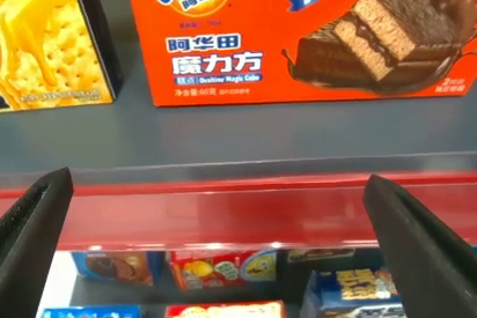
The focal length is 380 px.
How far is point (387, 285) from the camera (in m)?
0.411
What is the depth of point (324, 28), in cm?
19.6
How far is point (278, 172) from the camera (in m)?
0.201
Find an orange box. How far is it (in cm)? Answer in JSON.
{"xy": [240, 47], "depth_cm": 20.6}
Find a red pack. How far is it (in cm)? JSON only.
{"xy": [204, 267], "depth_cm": 54.5}
